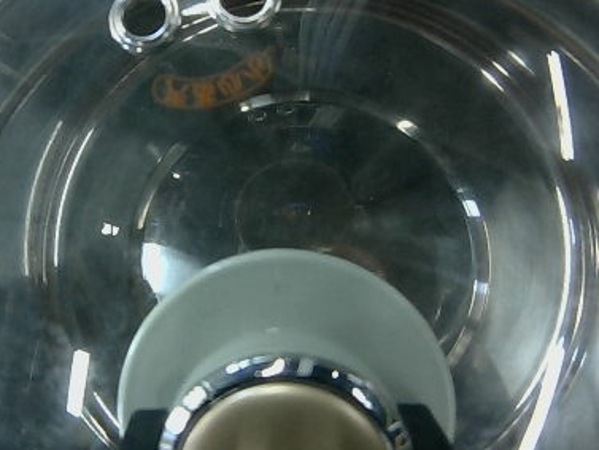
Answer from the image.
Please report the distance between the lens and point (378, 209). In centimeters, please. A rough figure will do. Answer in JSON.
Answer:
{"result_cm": 28}
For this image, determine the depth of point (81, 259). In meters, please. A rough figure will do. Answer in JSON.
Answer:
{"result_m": 0.26}
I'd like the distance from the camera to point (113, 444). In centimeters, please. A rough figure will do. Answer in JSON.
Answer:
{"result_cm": 25}
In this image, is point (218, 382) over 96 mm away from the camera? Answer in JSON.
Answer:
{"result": true}
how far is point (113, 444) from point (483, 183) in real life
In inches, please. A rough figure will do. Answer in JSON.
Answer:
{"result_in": 6}
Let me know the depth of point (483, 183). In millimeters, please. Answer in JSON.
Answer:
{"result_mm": 264}
